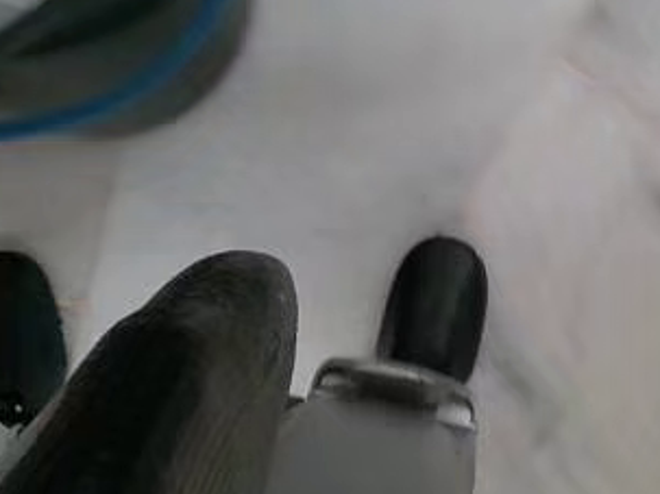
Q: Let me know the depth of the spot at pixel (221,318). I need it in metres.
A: 0.082m
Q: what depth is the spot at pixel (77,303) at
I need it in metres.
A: 0.665m
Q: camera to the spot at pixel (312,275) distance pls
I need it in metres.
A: 0.647m
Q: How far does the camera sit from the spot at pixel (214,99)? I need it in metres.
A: 0.639m
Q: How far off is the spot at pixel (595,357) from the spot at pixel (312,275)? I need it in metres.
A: 0.213m
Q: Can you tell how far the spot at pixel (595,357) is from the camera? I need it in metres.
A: 0.613m
